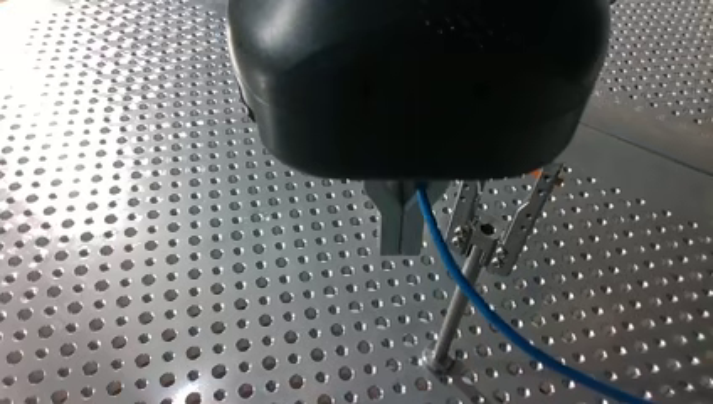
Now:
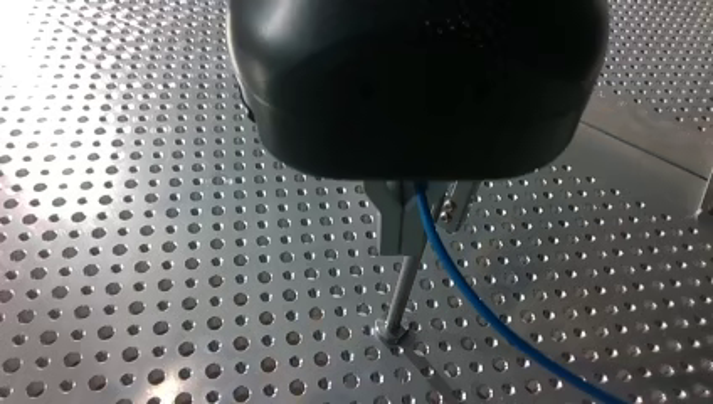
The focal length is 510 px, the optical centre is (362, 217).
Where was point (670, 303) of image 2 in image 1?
[704, 314]
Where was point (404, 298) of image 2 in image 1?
[452, 332]
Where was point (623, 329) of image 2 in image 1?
[661, 342]
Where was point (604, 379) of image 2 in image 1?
[647, 395]
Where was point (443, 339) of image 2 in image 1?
[489, 365]
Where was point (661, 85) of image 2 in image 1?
[676, 86]
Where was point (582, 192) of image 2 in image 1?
[609, 205]
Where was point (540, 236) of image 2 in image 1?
[572, 253]
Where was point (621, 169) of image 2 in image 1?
[644, 178]
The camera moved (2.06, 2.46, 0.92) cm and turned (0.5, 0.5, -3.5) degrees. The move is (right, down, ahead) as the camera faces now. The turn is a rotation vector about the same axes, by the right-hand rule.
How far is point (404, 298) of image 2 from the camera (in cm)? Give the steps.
Match in image 1: (452, 332)
Lens distortion: small
With the camera's turn undone = (452, 332) rotated by (-0.5, -0.5, 3.5) degrees = (440, 342)
Disparity in y = 342 - 298 = 44 px
Pixels from centre = 342 - 217 = 125 px
Depth = (focal length · move down - pixels from centre · move ahead) / disparity = (510 · 2.46 - 125 · 0.92) / 44 = (1254.6 - 115) / 44 = 1139.6 / 44 = 25.9 cm
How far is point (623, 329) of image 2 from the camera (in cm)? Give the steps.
Match in image 1: (661, 342)
Lens distortion: small
With the camera's turn undone = (661, 342) rotated by (-0.5, -0.5, 3.5) degrees = (647, 364)
Disparity in y = 364 - 329 = 35 px
Pixels from centre = 364 - 217 = 147 px
Depth = (focal length · move down - pixels from centre · move ahead) / disparity = (510 · 2.46 - 147 · 0.92) / 35 = (1254.6 - 135.24) / 35 = 1119.36 / 35 = 32.0 cm
